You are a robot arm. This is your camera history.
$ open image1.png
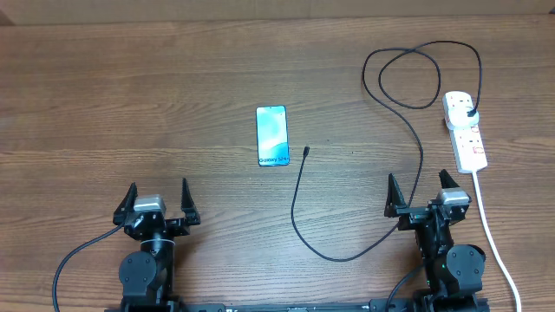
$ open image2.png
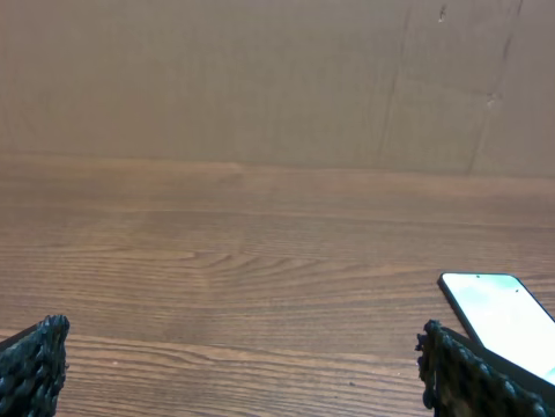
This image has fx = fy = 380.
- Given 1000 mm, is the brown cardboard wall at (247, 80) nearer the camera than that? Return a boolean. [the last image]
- true
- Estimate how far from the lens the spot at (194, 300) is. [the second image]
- Maybe 341 mm.
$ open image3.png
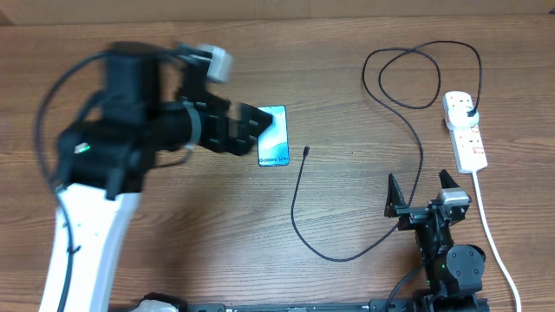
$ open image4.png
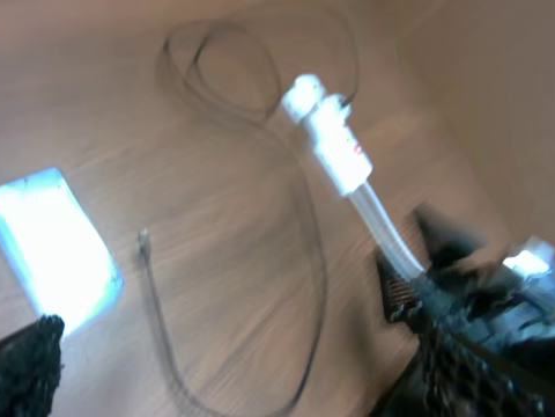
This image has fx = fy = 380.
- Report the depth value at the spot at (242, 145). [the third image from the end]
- Looks like 610 mm.
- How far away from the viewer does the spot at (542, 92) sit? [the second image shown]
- Looks like 574 mm.
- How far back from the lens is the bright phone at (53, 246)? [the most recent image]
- Roughly 379 mm.
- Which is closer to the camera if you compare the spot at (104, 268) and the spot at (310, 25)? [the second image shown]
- The spot at (104, 268) is nearer.
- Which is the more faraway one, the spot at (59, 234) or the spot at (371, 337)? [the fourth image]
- The spot at (371, 337) is the farther one.
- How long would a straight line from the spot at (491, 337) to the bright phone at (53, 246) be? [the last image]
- My estimate is 454 mm.
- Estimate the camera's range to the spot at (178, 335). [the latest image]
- Roughly 427 mm from the viewpoint.
